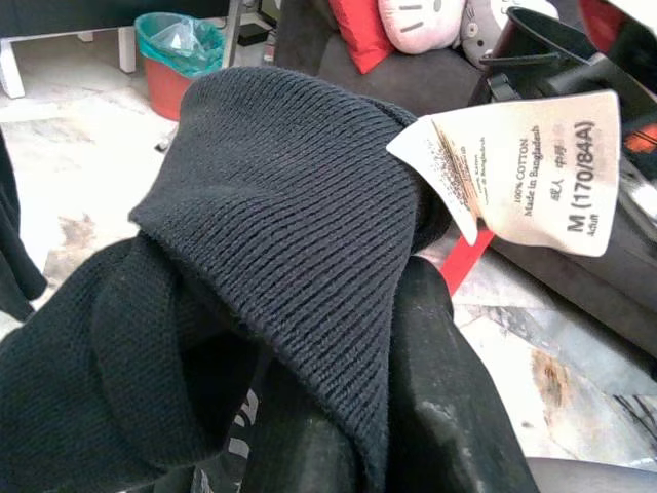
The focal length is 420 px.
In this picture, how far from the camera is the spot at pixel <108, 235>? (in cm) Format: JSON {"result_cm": 92.8}
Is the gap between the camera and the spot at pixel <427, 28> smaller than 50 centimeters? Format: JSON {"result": false}
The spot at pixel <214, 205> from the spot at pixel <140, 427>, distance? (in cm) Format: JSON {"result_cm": 4.3}
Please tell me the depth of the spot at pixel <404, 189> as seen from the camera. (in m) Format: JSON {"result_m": 0.078}
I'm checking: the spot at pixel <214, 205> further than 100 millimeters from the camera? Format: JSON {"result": false}
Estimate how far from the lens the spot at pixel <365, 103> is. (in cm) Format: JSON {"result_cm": 8.6}
